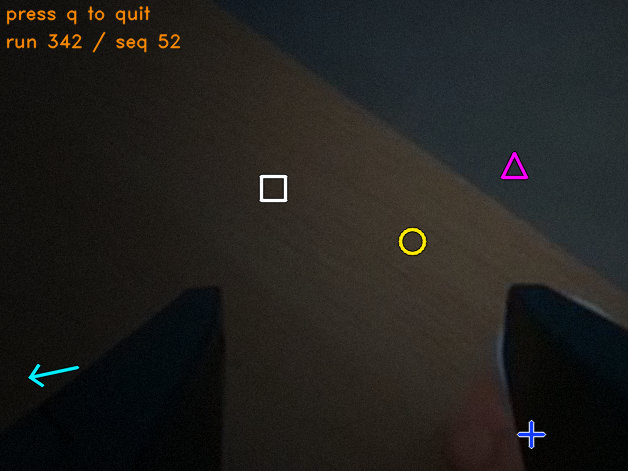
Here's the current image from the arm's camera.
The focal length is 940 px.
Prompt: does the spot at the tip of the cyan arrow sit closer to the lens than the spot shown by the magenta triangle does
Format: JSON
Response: {"estimate": true}

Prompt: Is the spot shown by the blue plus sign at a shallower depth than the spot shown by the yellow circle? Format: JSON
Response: {"estimate": true}

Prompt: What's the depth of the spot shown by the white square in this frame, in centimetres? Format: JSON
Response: {"estimate_cm": 26.1}

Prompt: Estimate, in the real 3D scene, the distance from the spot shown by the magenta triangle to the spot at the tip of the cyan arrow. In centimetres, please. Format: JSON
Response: {"estimate_cm": 126.7}

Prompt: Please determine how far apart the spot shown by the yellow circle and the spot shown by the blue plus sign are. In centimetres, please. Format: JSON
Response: {"estimate_cm": 16.0}

